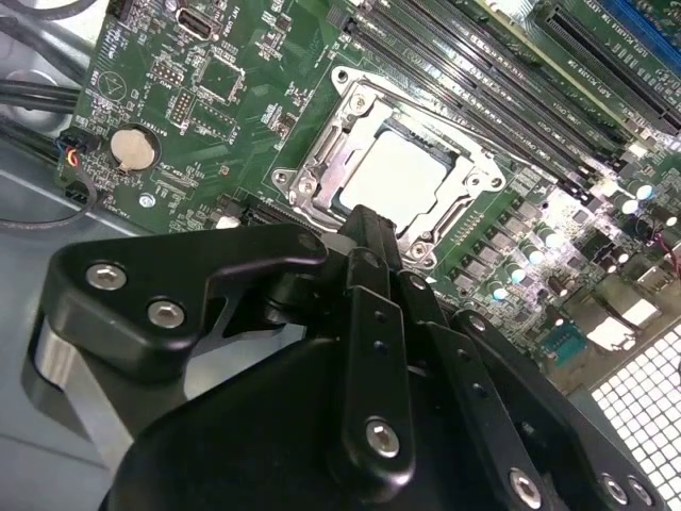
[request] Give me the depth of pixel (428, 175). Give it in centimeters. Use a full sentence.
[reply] The camera is separated from pixel (428, 175) by 20.7 cm.
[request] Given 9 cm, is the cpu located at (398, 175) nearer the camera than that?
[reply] no
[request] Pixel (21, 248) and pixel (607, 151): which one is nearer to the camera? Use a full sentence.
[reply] Between pixel (21, 248) and pixel (607, 151), the one closer to the camera is pixel (21, 248).
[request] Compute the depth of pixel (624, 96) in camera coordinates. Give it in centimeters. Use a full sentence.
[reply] Seen from the camera, pixel (624, 96) lies at a depth of 19.6 cm.
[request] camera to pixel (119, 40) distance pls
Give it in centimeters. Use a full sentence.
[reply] The camera depth at pixel (119, 40) is 18.0 cm.
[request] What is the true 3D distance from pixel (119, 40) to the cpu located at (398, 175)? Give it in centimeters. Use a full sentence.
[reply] The distance separating pixel (119, 40) and the cpu located at (398, 175) is roughly 13.8 cm.
